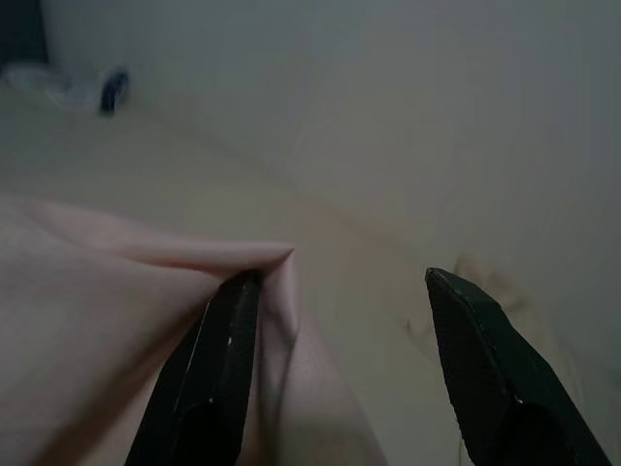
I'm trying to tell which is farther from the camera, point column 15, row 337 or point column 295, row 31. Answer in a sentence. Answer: That would be point column 295, row 31.
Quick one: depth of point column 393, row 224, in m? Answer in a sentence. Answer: It's roughly 0.890 metres from the lens.
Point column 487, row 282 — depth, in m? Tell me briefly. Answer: Estimated at 0.823 metres.
